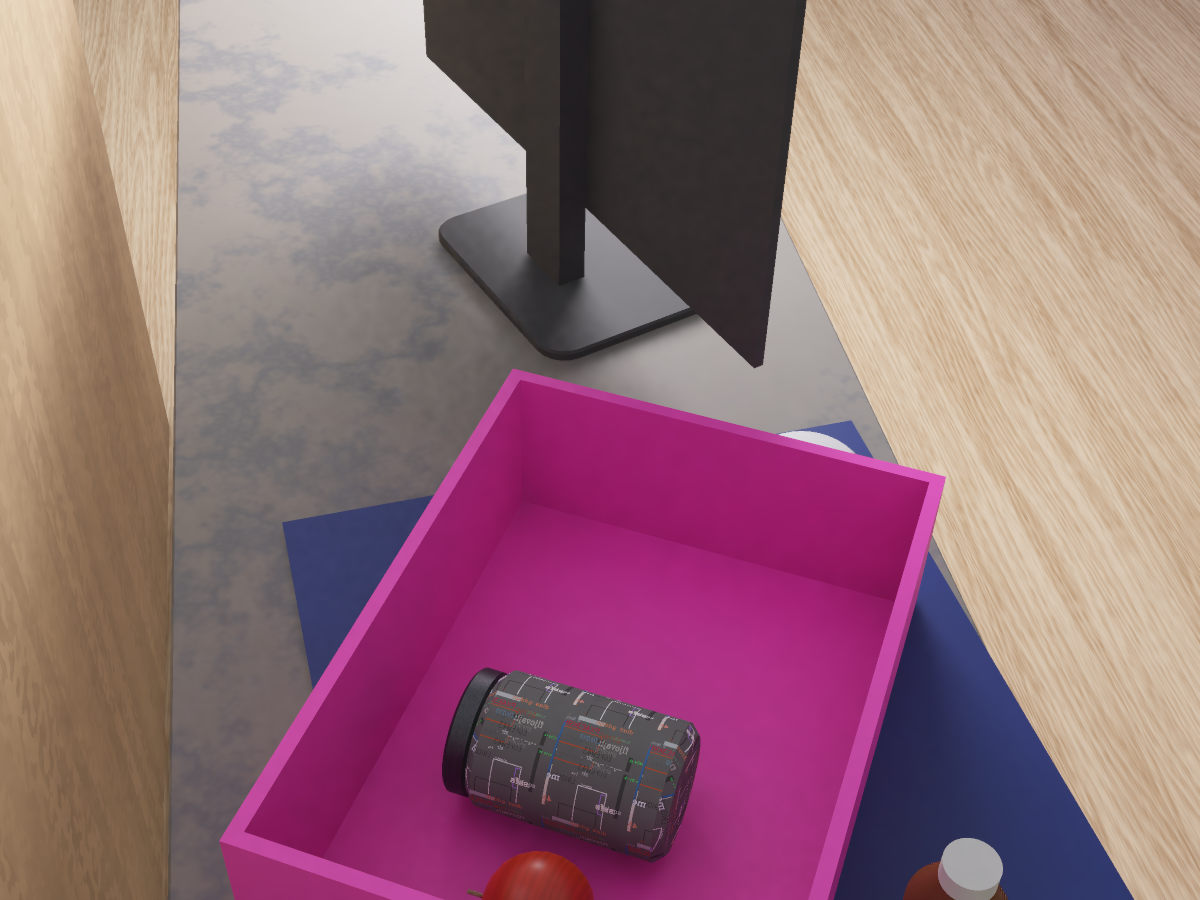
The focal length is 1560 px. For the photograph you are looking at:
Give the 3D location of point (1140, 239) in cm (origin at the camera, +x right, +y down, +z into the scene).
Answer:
(99.8, -38.9, 288.3)

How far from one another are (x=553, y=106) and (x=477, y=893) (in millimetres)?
624

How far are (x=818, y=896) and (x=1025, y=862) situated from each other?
0.214 m

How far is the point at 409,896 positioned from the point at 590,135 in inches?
26.31

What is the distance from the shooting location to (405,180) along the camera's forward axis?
4.785ft

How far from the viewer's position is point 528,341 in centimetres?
128.9

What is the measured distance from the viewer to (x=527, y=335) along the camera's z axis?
128.4 cm

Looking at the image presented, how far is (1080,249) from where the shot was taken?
9.369ft

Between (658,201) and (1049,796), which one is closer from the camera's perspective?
(1049,796)

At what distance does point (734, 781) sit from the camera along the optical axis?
0.969 m

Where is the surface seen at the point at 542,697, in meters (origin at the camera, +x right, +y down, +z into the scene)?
(-0.034, 0.144, 0.910)

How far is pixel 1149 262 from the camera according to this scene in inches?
111.44

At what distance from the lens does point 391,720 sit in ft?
3.222

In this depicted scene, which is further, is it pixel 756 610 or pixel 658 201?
pixel 658 201

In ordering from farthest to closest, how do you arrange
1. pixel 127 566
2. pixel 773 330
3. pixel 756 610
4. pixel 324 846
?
pixel 127 566
pixel 773 330
pixel 756 610
pixel 324 846

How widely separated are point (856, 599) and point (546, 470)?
0.774ft

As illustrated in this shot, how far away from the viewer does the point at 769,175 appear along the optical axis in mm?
1039

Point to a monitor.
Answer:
(631, 153)
